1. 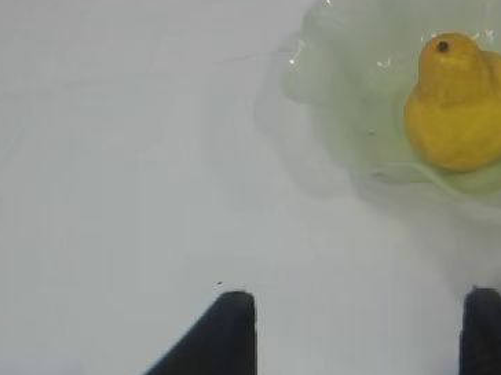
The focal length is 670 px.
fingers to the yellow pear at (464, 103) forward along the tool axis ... 10.0 in
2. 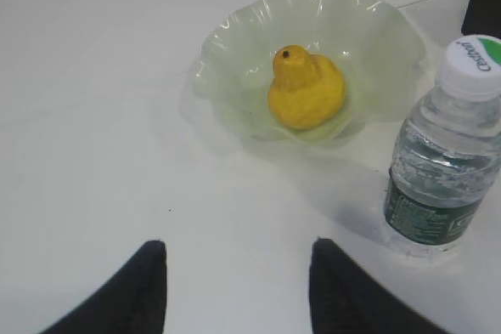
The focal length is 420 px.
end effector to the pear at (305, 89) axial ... 10.8 in
